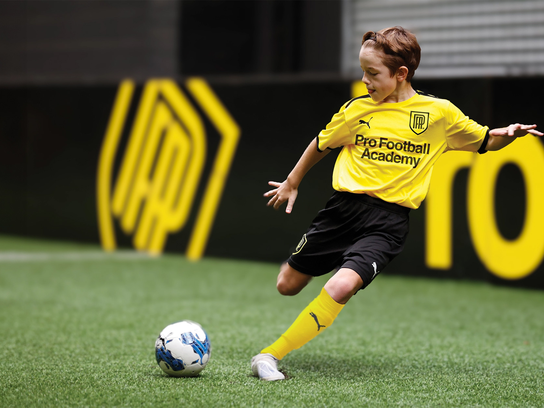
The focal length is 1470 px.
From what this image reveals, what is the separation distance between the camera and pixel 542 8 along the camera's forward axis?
55.4 ft

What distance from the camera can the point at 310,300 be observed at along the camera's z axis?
12028 millimetres

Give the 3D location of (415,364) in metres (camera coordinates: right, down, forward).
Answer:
(0.77, 0.86, 7.87)

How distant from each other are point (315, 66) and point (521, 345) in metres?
10.8

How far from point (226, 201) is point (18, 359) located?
29.7 feet

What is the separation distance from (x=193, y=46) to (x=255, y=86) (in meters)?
4.65

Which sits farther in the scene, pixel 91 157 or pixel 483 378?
pixel 91 157

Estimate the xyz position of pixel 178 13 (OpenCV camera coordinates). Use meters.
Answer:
(-1.32, -2.71, 20.89)

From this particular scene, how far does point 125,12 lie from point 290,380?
1552cm

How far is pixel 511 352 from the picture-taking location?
8.66 meters

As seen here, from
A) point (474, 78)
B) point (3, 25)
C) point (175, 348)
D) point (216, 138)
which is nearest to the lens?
point (175, 348)

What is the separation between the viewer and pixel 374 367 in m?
7.70

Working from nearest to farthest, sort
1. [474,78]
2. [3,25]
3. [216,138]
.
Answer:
[474,78] < [216,138] < [3,25]

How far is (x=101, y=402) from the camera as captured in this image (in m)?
6.16

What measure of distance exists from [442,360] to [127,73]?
14532 mm

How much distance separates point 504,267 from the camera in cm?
1342

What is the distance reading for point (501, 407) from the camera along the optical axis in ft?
20.6

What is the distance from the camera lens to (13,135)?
20.3m

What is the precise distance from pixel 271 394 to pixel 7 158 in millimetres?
14648

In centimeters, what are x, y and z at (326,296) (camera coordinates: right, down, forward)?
(25, 43, 684)

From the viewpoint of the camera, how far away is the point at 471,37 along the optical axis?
703 inches

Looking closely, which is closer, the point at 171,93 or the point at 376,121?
the point at 376,121

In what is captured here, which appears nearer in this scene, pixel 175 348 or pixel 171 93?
pixel 175 348
